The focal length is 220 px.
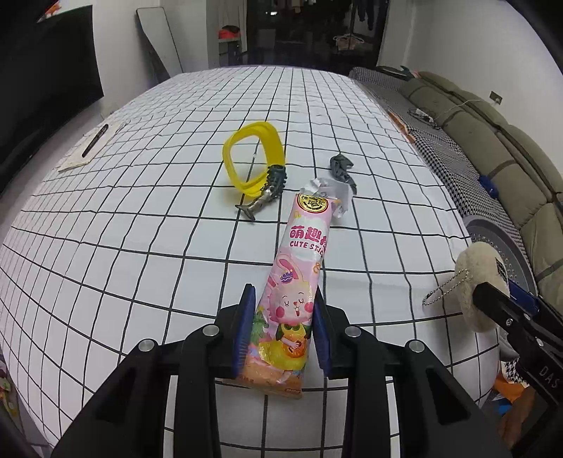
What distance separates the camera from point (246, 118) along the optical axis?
1.145ft

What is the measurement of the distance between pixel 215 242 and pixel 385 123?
17.32 inches

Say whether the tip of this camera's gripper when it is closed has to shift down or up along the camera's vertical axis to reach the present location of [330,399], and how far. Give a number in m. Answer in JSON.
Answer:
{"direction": "down", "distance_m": 0.075}

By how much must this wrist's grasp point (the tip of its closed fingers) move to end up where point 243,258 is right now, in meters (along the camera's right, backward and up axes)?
(-0.032, -0.045, 0.016)

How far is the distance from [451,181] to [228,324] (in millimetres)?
1167

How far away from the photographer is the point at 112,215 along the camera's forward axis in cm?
19.8

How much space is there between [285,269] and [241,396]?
0.092 meters

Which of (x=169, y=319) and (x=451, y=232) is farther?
(x=451, y=232)

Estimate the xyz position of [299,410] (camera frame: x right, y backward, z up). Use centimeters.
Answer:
(1.2, -10.7, -11.5)

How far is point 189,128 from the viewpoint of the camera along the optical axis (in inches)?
12.80

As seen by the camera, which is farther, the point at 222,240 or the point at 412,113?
the point at 412,113

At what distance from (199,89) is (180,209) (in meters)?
0.530

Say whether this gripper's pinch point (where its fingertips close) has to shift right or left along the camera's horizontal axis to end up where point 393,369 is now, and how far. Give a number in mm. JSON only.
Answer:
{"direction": "right", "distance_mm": 42}

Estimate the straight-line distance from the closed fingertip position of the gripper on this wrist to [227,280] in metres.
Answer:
0.053

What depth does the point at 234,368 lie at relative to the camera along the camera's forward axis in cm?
6.4

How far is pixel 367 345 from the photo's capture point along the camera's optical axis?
2.71 inches

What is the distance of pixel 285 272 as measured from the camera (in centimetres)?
11.3

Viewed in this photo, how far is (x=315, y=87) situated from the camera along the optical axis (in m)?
0.523

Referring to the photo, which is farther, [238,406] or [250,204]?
[250,204]

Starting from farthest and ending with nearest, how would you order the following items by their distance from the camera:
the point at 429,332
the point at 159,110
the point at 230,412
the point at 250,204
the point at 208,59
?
the point at 208,59, the point at 159,110, the point at 250,204, the point at 429,332, the point at 230,412

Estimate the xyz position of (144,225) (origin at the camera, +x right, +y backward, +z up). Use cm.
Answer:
(-14.2, -19.1, 1.1)

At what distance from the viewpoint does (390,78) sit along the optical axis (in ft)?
6.385

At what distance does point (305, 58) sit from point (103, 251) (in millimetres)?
3826

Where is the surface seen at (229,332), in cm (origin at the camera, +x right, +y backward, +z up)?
(-2.2, -8.1, -3.9)

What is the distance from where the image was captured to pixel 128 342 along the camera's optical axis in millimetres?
123

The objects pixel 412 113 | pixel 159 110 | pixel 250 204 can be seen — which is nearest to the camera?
pixel 250 204

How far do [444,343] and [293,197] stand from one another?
20.8 centimetres
